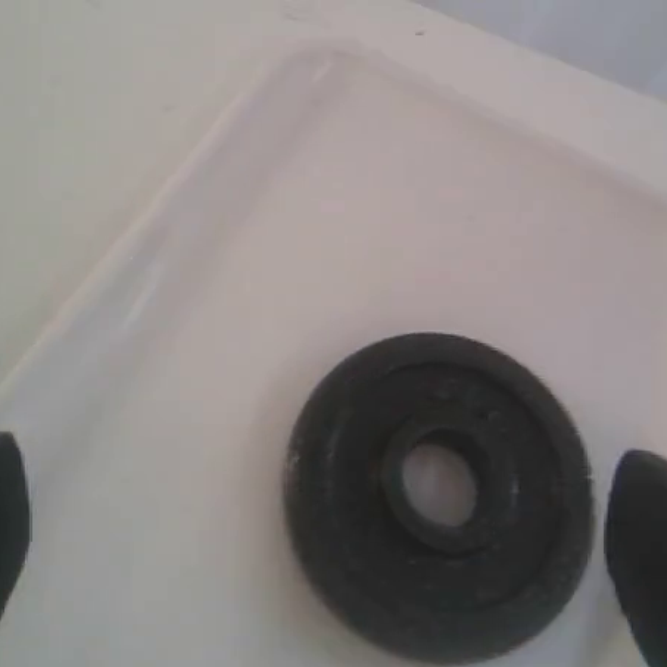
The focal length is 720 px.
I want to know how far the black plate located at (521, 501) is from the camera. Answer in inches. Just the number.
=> 8.3
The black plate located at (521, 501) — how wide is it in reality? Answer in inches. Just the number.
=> 3.5
